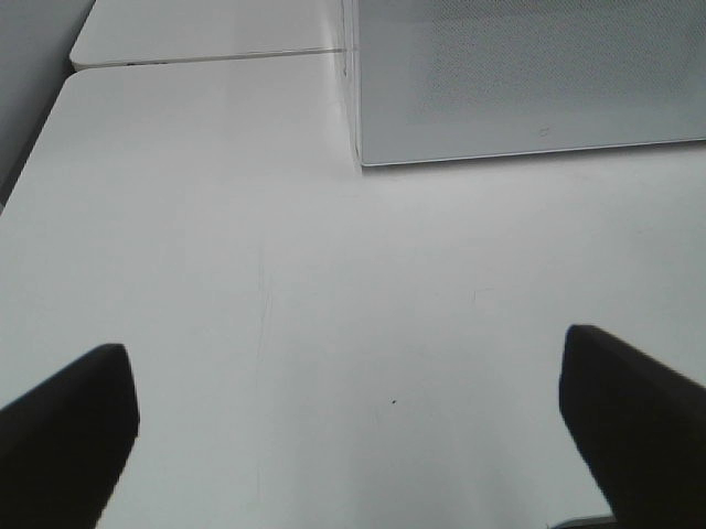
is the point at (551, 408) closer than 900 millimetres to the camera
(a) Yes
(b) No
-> a
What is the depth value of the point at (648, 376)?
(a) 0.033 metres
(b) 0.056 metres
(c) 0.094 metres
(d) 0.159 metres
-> c
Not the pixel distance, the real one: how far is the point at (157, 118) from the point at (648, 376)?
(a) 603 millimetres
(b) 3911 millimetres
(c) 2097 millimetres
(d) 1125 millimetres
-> a
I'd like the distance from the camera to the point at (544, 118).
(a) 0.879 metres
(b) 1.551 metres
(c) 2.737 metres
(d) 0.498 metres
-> d
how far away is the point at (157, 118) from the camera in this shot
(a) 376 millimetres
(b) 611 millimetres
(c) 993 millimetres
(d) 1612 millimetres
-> b
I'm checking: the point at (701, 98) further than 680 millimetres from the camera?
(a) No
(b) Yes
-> a
